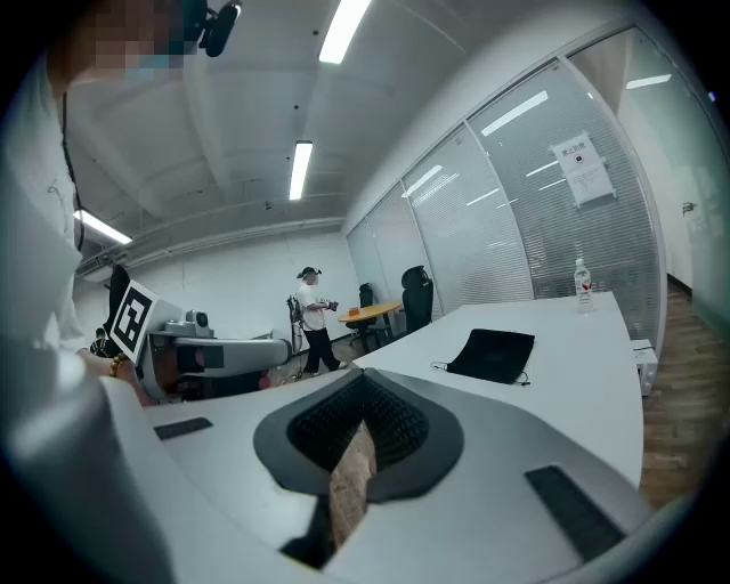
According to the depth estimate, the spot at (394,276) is 2.78 meters from the camera.
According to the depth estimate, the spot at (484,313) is 0.93 meters from the camera.
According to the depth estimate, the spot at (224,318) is 2.86 meters from the camera.
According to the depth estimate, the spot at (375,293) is 3.43 meters from the camera.
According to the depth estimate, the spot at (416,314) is 1.39 meters from the camera.
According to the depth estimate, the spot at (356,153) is 2.65 meters from the camera.
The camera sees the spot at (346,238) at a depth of 4.10 meters.
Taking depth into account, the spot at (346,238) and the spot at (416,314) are 3.18 meters apart.
